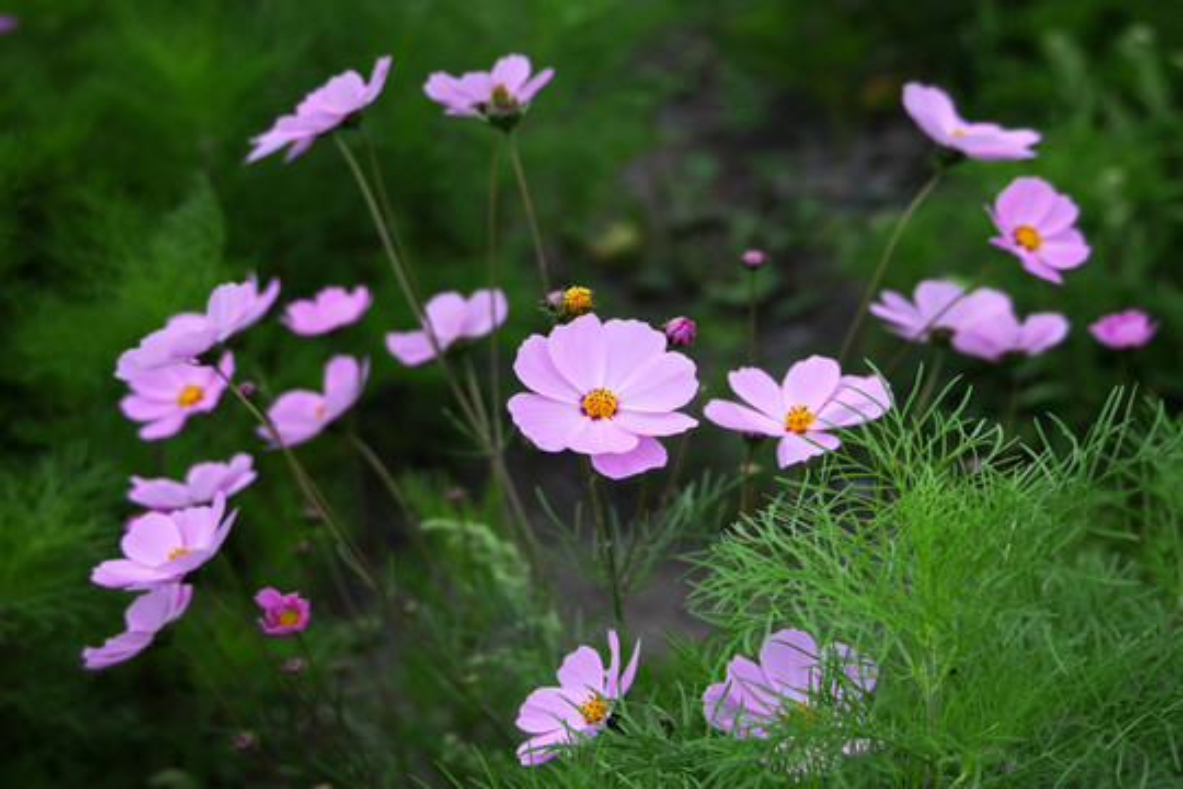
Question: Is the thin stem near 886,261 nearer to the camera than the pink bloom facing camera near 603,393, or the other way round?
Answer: the pink bloom facing camera

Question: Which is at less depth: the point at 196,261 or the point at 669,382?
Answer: the point at 669,382

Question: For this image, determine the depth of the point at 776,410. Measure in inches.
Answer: 26 inches

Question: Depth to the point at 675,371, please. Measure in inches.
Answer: 25 inches

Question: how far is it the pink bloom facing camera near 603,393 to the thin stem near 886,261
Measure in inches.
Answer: 7 inches

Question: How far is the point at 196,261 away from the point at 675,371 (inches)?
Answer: 16 inches

